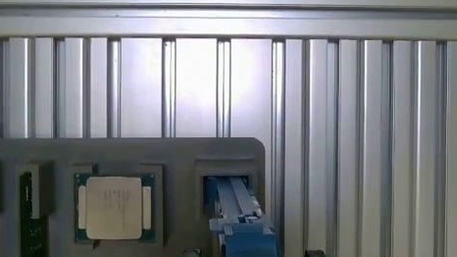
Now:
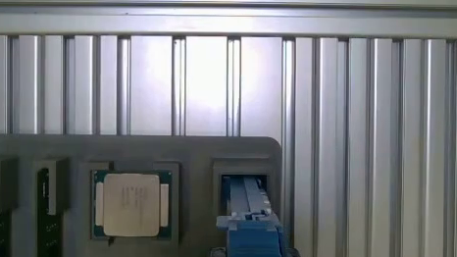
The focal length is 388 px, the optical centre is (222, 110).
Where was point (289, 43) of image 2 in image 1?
[279, 45]
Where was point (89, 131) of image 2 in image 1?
[80, 135]
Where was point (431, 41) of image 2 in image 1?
[421, 43]
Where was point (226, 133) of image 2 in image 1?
[216, 135]
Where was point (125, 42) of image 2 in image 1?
[115, 44]
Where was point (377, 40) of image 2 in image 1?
[367, 42]
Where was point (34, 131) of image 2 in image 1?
[25, 135]
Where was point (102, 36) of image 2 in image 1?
[92, 38]
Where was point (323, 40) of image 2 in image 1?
[312, 42]
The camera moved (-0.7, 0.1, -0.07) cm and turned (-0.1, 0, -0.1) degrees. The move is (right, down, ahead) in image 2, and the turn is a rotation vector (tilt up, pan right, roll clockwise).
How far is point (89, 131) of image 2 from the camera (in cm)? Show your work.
Same point in image 1: (80, 135)
Lens distortion: small
With the camera's turn undone = (80, 135) rotated by (0.1, 0, 0.1) degrees = (80, 134)
Shift in x = 80 - 89 = -9 px, too small to triangulate
Estimated depth ≈ 27.4 cm
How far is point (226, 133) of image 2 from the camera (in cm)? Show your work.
Same point in image 1: (216, 135)
Lens distortion: small
With the camera's turn undone = (216, 135) rotated by (0.1, 0, 0.1) degrees = (216, 134)
Shift in x = 216 - 226 = -10 px
Pixels from centre = 216 - 222 = -6 px
Depth = (focal length × move right - pixels from centre × move ahead) / shift = (388 × (-0.7) - (-6) × (-0.07)) / (-10) = (-271.6 - 0.42) / (-10) = -272.02 / (-10) = 27.2 cm
